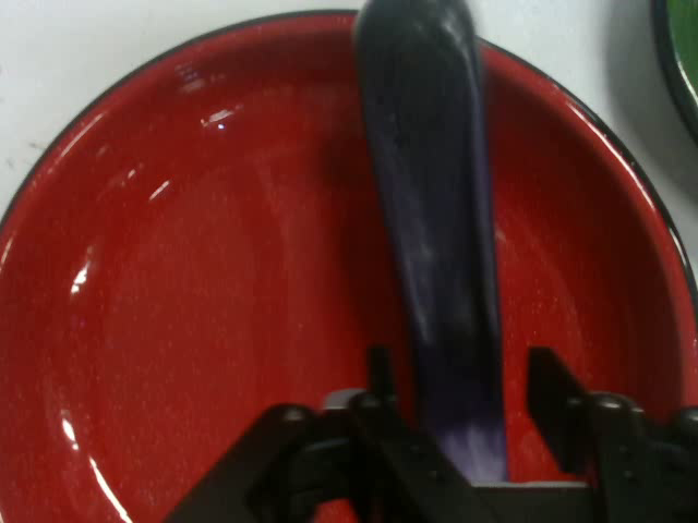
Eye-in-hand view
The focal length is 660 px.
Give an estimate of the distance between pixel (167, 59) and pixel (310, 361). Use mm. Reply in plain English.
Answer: distance from pixel (167, 59) to pixel (310, 361) is roughly 124 mm
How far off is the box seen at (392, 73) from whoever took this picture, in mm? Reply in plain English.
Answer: The camera can't see the box from here.
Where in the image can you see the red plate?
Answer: (197, 283)
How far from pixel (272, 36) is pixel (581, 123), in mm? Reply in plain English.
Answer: A straight line from pixel (581, 123) to pixel (272, 36) would be 112 mm long.
